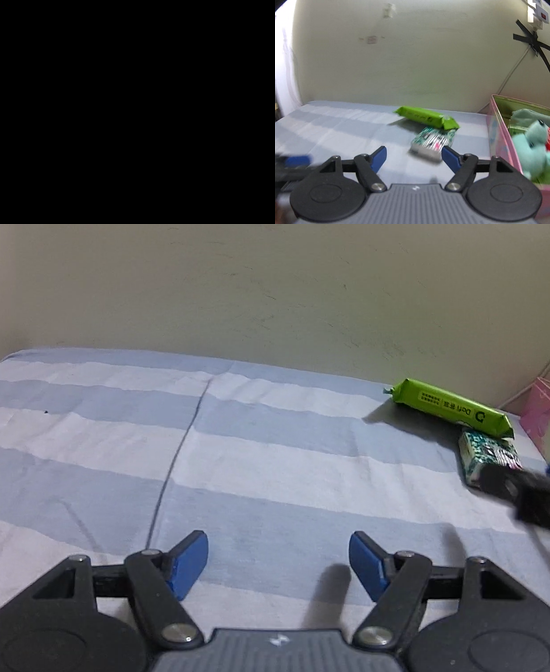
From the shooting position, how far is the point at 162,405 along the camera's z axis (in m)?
0.28

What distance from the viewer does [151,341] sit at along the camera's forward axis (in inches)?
15.65

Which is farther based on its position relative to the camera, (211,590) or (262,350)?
(262,350)

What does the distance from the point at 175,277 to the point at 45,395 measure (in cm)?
20.2

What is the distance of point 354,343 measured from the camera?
1.240ft

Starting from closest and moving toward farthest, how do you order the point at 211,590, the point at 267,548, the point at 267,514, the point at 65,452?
the point at 211,590 < the point at 267,548 < the point at 267,514 < the point at 65,452

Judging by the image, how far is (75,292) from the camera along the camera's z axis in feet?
1.18

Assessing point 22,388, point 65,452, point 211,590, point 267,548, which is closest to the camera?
point 211,590

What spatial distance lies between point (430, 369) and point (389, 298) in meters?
0.11

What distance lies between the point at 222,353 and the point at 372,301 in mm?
193

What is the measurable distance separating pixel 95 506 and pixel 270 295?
0.29 metres

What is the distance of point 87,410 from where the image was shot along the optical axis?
266mm

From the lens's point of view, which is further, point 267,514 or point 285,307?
point 285,307

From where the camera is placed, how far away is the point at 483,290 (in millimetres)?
313

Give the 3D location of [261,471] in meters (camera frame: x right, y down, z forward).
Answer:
(-0.009, 0.016, 0.221)

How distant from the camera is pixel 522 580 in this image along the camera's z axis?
154mm

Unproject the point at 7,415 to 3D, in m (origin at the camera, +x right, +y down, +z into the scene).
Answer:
(-0.268, -0.036, 0.250)

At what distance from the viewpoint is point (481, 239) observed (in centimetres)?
27.7

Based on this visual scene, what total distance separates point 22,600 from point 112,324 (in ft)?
1.37

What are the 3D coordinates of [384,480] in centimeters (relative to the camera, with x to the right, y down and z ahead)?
(7.8, 2.3, 22.6)

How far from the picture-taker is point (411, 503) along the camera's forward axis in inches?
8.22

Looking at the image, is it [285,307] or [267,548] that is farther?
[285,307]

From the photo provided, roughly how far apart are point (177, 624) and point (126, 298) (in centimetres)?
41.7
